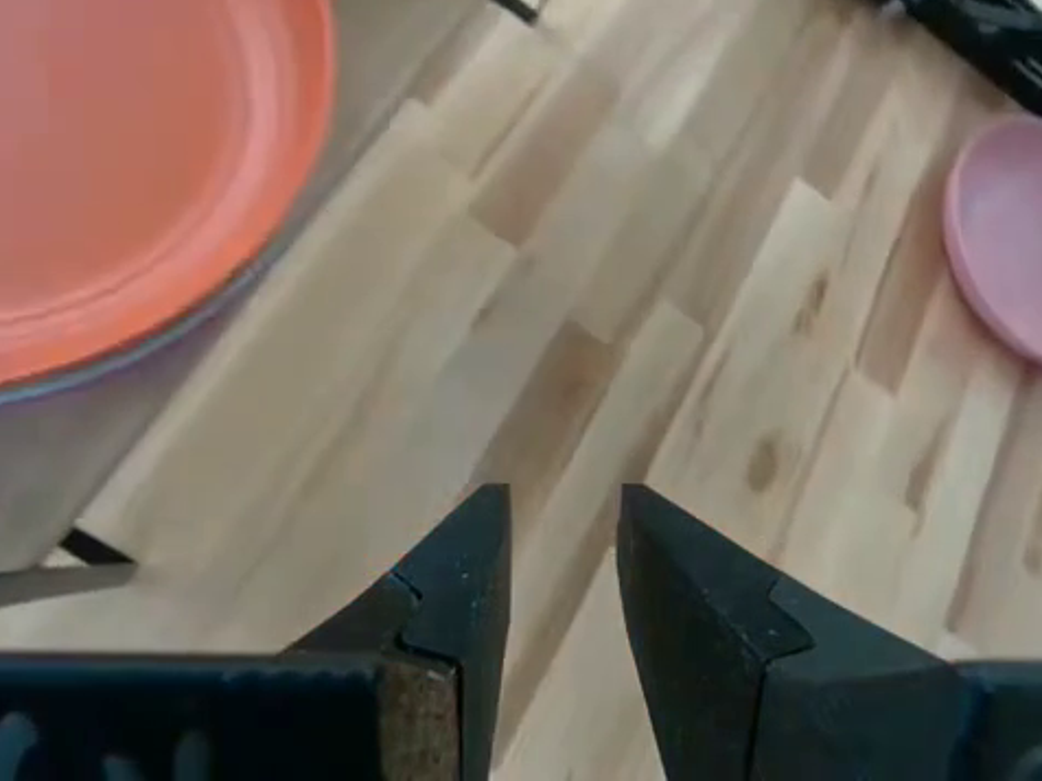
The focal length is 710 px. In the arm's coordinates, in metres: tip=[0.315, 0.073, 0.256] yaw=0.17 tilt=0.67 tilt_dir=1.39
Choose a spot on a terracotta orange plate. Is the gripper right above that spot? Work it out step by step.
Terracotta orange plate: at (62, 138)
Where the gripper would land: (389, 571)
Offset right in the picture ≈ -0.120 m
Offset up in the picture ≈ 0.120 m
Picture right, in the arm's axes = (cos(yaw), sin(yaw)) = (cos(0.17), sin(0.17)) = (0.986, 0.169)
Picture up, in the arm's axes = (-sin(yaw), cos(yaw)) = (-0.169, 0.986)
Move = offset right * picture right + offset up * picture up = -0.120 * (0.986, 0.169) + 0.120 * (-0.169, 0.986) = (-0.139, 0.098) m
Goal = tip + move = (0.315, 0.073) + (-0.139, 0.098) = (0.176, 0.171) m
Length of the move = sqrt((-0.139)^2 + 0.098^2) = 0.170 m
Lined up (within 0.02 m)? 0.170 >= 0.02, so no
